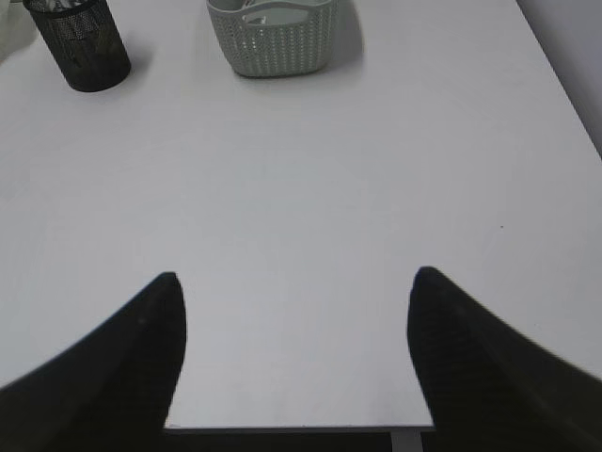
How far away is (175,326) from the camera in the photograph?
0.111 m

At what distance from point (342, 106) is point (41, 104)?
0.346 metres

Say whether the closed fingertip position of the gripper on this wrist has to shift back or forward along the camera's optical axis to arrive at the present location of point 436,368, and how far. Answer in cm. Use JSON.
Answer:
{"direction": "back", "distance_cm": 1.9}

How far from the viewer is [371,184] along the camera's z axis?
0.435 metres

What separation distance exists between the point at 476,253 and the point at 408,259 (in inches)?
2.20

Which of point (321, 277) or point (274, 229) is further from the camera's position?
point (274, 229)

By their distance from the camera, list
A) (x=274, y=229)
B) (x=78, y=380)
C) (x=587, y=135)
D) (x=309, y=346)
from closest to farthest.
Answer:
(x=78, y=380), (x=309, y=346), (x=274, y=229), (x=587, y=135)

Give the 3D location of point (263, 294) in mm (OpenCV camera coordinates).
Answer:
(-32, 69, 372)

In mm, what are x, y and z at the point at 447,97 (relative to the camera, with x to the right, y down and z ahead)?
(157, -120, 503)

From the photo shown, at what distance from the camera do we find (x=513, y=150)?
0.450 meters

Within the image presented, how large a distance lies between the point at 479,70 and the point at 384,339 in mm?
343

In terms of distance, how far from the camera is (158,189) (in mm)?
448

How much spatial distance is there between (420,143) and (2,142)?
0.444 metres

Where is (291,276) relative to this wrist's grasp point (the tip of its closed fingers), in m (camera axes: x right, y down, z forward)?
(-0.009, 0.031, 0.260)

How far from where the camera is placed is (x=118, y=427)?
80mm

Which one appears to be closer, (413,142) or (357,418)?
(357,418)

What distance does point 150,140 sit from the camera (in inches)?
19.29

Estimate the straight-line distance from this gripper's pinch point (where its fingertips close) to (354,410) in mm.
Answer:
229

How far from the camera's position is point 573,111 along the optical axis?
0.480 m

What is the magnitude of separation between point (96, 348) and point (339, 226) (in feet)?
1.092

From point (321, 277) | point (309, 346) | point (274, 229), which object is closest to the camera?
point (309, 346)

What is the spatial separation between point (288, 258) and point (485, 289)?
6.29 inches

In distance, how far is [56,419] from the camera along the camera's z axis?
62mm

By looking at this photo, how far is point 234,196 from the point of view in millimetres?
437

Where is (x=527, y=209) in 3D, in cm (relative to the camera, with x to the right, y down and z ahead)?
(19.6, 0.1, 40.7)

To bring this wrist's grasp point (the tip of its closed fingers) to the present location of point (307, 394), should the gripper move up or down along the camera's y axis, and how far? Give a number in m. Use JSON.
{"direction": "down", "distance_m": 0.105}

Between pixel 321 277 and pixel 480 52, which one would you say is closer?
pixel 321 277
